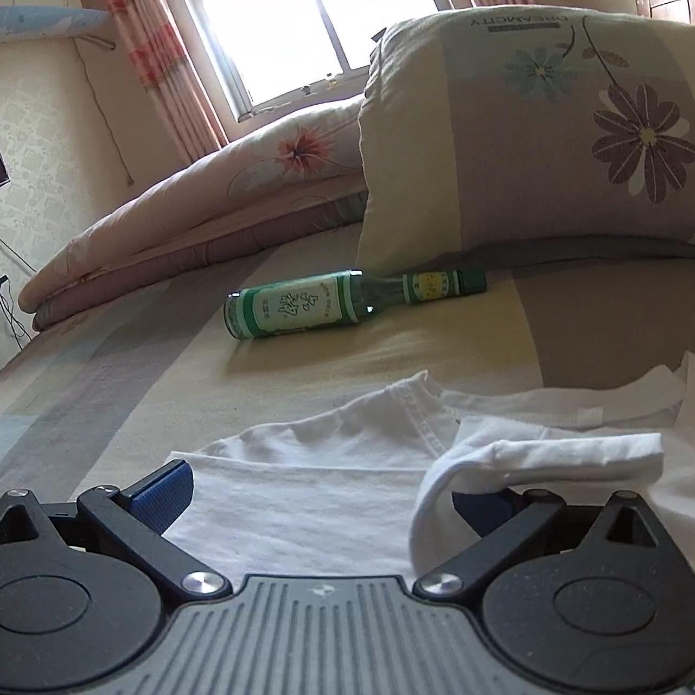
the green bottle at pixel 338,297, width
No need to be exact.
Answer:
2 inches
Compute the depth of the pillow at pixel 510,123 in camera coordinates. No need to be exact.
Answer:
10 inches
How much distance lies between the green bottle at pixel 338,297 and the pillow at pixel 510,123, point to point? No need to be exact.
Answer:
9 inches
